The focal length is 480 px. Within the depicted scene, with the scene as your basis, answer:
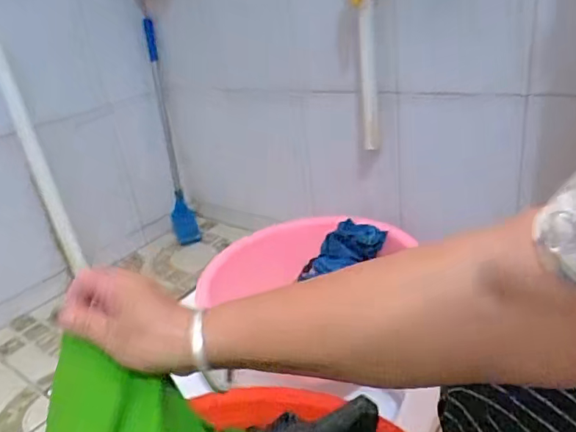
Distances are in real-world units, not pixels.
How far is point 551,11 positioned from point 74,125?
0.927 m

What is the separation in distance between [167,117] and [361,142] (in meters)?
0.479

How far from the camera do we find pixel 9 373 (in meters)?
0.796

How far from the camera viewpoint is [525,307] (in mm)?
262

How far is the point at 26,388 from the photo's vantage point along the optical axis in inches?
30.14

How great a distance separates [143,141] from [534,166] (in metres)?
0.828

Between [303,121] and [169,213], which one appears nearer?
[303,121]

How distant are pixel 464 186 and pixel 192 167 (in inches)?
28.73

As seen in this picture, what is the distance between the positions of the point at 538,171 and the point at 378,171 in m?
0.453

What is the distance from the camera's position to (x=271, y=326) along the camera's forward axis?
0.994 feet

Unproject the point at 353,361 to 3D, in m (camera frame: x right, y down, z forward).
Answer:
(0.042, 0.093, 0.302)

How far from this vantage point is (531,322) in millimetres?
261

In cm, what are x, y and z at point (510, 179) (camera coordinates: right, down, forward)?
(57.8, -9.4, 123.3)

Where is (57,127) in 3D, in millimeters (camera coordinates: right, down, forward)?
(-490, -188, 1012)

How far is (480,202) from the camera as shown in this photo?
1.366m

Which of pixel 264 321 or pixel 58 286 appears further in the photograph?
pixel 58 286

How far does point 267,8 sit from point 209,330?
1.684 feet

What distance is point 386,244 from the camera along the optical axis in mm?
868

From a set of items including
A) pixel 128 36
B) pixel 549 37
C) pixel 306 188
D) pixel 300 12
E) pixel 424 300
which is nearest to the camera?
pixel 424 300

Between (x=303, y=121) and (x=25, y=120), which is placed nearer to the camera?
(x=25, y=120)

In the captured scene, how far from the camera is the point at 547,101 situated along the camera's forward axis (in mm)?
680

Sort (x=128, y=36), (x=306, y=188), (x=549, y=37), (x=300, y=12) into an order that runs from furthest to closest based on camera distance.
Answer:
(x=306, y=188)
(x=128, y=36)
(x=549, y=37)
(x=300, y=12)

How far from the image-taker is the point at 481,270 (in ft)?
0.897
